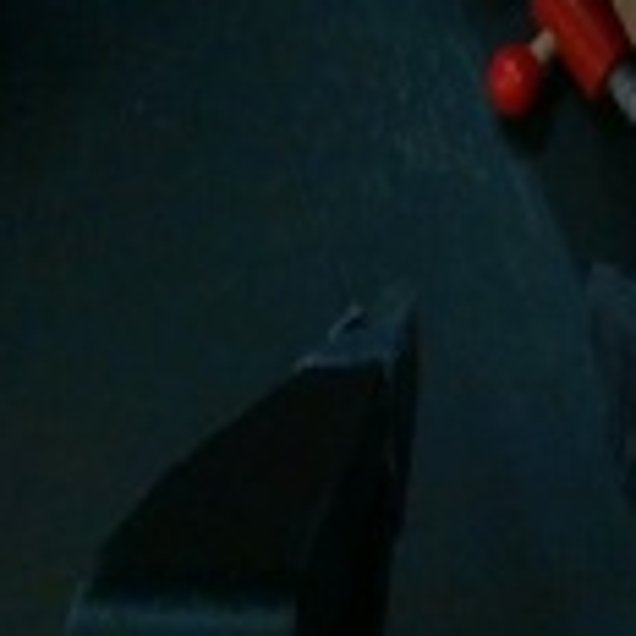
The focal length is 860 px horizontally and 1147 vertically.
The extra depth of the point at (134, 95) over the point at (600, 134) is 4 centimeters.
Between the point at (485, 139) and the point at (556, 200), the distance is 2 centimeters.
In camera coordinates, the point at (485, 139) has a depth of 19 centimeters.
